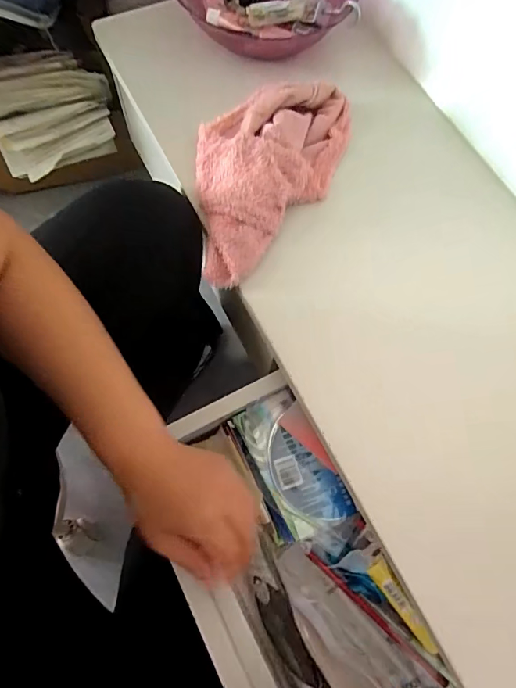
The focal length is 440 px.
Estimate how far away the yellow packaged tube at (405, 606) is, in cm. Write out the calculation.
Edges: (374, 558), (435, 655)
Physical span ≈ 11.3 cm
Span in pixels = √((435 − 374)² + (655 − 558)²) = 115 px
Distance from the camera = focal length × physical span / span in pixels = 440 × 11.3 / 115 = 43.2 cm
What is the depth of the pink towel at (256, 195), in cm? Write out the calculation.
Edges: (254, 94), (253, 271)
Physical span ≈ 20.2 cm
Span in pixels = √((254 − 253)² + (271 − 94)²) = 177 px
Distance from the camera = focal length × physical span / span in pixels = 440 × 20.2 / 177 = 50.2 cm
